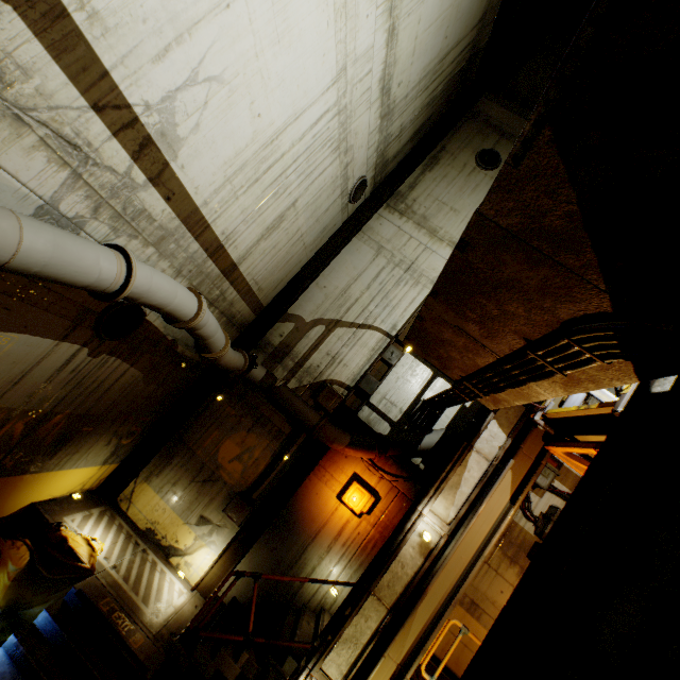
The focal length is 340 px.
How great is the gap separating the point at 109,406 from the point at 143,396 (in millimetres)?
807

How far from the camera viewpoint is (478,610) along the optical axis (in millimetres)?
7781

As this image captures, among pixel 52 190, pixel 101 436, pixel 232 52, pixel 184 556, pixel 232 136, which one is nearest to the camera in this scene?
pixel 52 190

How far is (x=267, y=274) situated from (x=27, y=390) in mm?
5146

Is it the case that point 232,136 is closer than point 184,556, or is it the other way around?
point 232,136

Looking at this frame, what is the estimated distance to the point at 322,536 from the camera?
8.28m

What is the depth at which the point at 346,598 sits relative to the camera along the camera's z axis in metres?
6.04

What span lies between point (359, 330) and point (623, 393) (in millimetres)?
6456

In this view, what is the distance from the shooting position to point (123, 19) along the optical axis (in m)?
3.27

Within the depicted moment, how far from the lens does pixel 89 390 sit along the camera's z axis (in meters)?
6.11

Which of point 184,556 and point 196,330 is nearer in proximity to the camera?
point 196,330

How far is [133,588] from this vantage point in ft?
22.2

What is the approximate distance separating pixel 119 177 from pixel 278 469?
708 centimetres

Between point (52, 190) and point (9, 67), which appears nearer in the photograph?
point (9, 67)

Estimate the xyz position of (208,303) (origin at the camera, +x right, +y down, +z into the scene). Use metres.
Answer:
(-2.84, -0.79, 7.37)

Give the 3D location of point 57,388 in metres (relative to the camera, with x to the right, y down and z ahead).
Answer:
(-4.55, 0.78, 5.49)

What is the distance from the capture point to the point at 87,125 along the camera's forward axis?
3.58 meters

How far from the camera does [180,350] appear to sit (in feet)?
25.0

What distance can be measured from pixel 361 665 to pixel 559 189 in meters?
7.01

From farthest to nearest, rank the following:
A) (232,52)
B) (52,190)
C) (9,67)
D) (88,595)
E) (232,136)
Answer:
(88,595) → (232,136) → (232,52) → (52,190) → (9,67)

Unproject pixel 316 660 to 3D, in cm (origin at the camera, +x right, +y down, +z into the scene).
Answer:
(-39, 517, 549)

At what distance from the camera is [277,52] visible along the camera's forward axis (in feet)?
15.9

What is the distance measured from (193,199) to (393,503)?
25.8 feet
